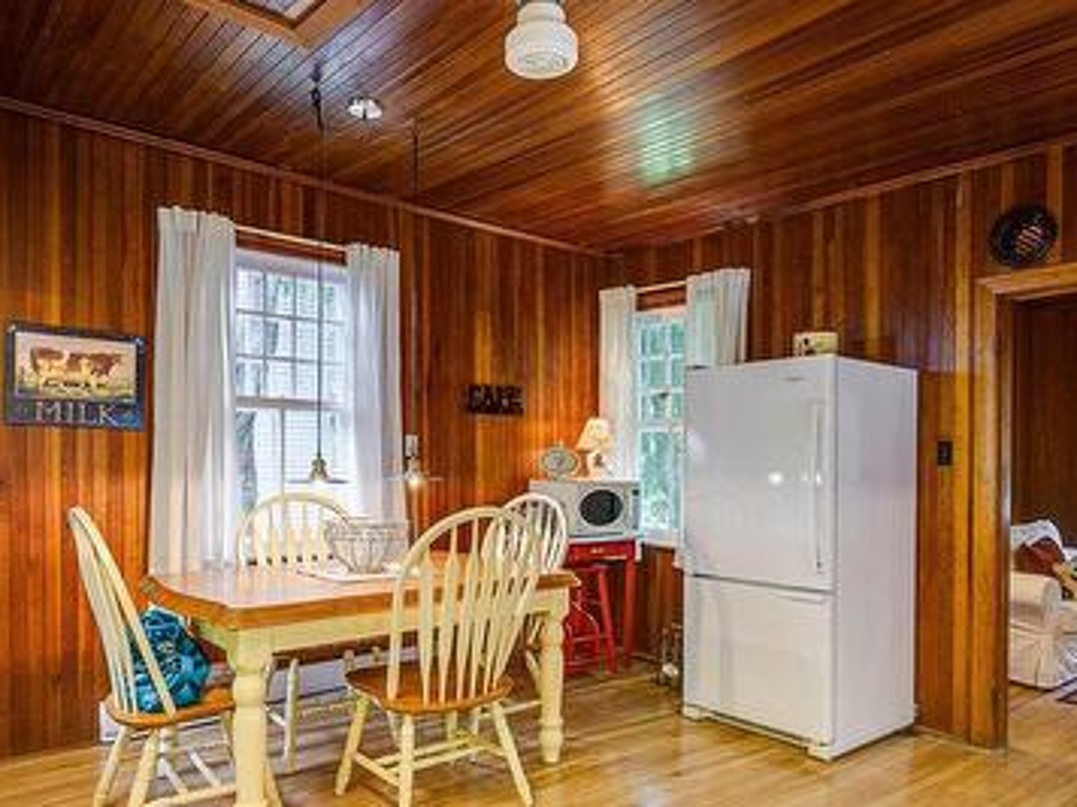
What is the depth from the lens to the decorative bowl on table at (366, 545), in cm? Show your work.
Opposite edges: (326, 544), (408, 544)
Physical size parallel to the image plane ≈ 30.1 cm
Size in the image = 408 - 326 = 82 px
Focal length ≈ 830 px
Depth = focal length · physical size / size in the image = 830 · 30.1 / 82 = 304.7 cm
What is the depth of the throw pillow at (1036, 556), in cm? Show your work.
Opposite edges: (1013, 557), (1064, 557)
Physical size parallel to the image plane ≈ 30.2 cm
Size in the image = 1064 - 1013 = 51 px
Depth = focal length · physical size / size in the image = 830 · 30.2 / 51 = 491.5 cm
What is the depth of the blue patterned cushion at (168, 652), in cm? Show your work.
Opposite edges: (156, 605), (156, 712)
Physical size parallel to the image plane ≈ 34.3 cm
Size in the image = 712 - 605 = 107 px
Depth = focal length · physical size / size in the image = 830 · 34.3 / 107 = 266.1 cm
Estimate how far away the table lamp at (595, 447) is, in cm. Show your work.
Opposite edges: (598, 416), (590, 478)
Physical size parallel to the image plane ≈ 37.2 cm
Size in the image = √((598 - 590)² + (478 - 416)²) = 63 px
Depth = focal length · physical size / size in the image = 830 · 37.2 / 63 = 490.1 cm
